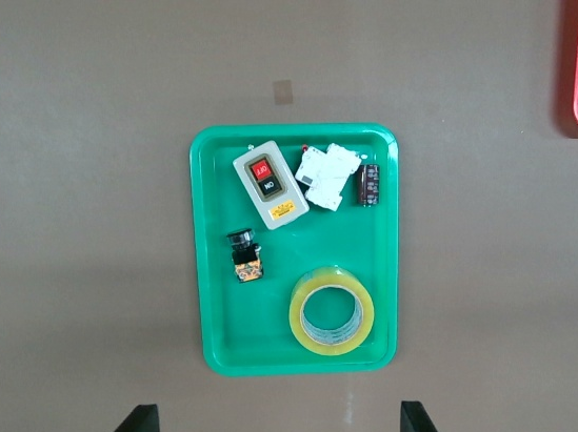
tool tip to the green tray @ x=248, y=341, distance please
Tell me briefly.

Estimated at 42.5 cm.

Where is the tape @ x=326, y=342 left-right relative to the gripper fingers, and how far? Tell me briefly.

3.5 cm to the right, approximately.

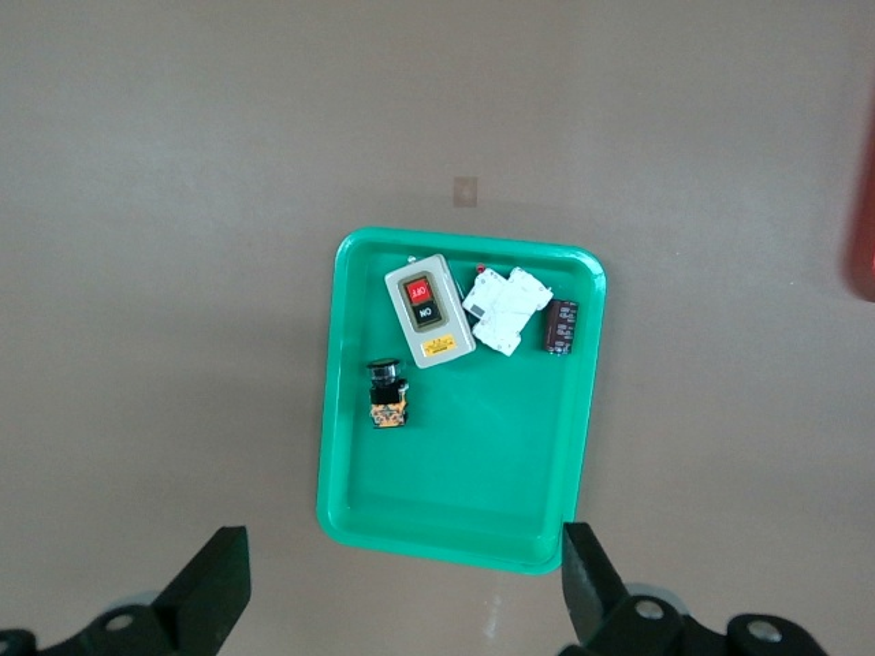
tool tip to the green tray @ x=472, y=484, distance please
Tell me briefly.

Estimated at 40.9 cm.

